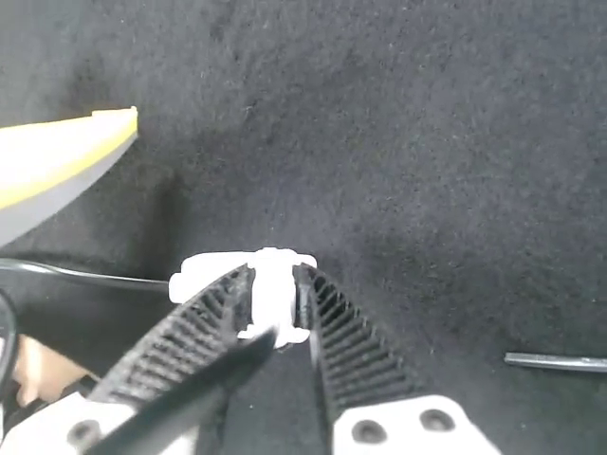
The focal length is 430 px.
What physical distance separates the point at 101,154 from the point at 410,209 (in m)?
0.11

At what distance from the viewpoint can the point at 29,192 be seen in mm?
117

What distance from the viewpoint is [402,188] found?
0.16m

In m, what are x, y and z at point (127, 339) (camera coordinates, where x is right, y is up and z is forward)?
(-0.073, -0.051, 0.185)

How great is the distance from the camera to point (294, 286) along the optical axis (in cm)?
12.7

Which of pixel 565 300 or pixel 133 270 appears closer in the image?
pixel 565 300

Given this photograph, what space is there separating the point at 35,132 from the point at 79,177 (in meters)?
0.02

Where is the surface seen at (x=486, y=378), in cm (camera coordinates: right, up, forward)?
(6.9, -5.8, 15.8)

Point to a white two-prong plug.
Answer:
[211,273]

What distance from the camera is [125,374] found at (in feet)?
0.28

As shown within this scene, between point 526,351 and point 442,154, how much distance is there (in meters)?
0.08

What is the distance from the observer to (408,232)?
0.525ft

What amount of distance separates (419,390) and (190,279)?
0.278ft

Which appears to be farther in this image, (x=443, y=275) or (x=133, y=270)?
(x=133, y=270)

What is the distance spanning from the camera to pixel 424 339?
0.530ft

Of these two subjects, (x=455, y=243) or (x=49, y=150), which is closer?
(x=49, y=150)

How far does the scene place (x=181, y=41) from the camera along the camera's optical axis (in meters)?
0.17

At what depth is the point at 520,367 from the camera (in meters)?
0.16
